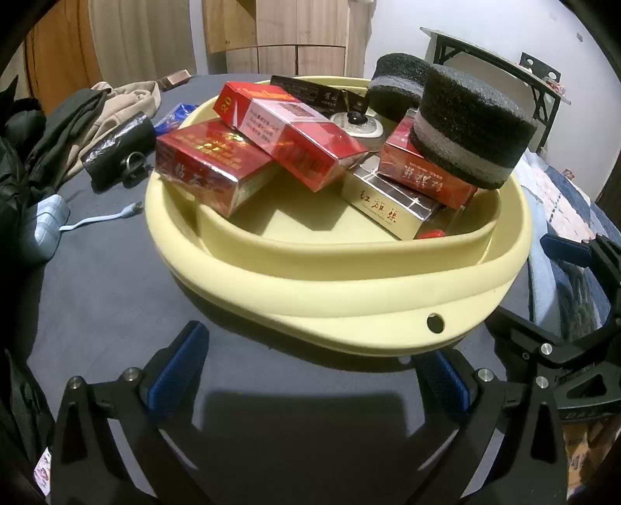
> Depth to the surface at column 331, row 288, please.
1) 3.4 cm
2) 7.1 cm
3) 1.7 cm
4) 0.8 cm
2
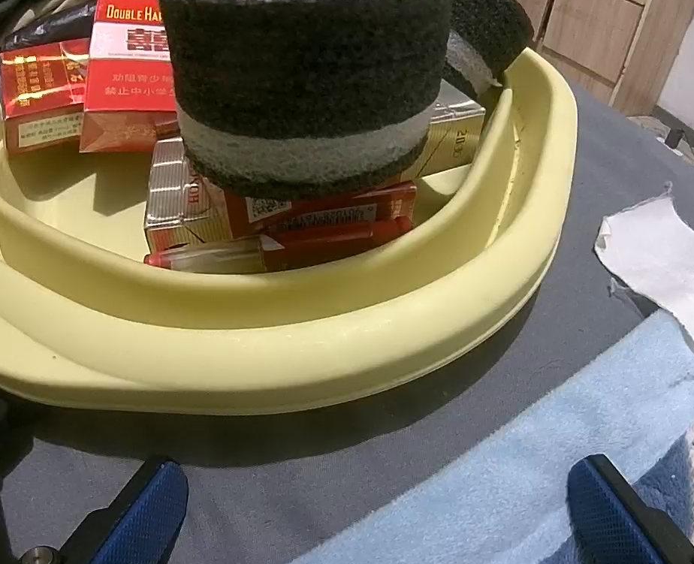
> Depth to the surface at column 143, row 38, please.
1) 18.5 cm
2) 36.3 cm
1
